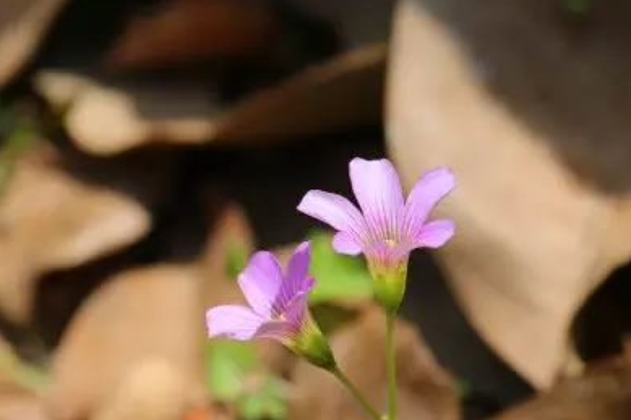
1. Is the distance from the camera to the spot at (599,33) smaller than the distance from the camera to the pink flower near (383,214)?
nope
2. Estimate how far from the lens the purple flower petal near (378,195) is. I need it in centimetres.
The camera is separated from the purple flower petal near (378,195) by 23.3 cm.
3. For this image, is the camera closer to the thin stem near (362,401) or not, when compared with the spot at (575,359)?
yep
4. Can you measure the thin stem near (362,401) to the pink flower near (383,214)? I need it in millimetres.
The distance of the thin stem near (362,401) from the pink flower near (383,214) is about 20 mm.
